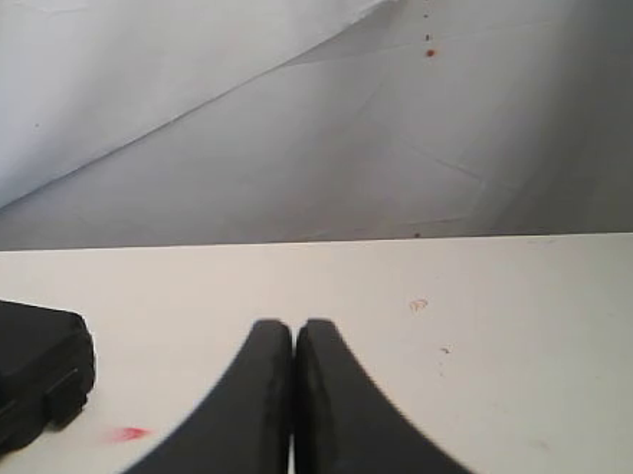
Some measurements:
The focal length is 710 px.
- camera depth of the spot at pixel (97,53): 86.5 cm
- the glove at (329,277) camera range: glove not found
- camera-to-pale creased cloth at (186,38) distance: 86.1 cm
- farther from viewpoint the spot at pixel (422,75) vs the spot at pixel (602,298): the spot at pixel (422,75)
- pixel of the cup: not in frame
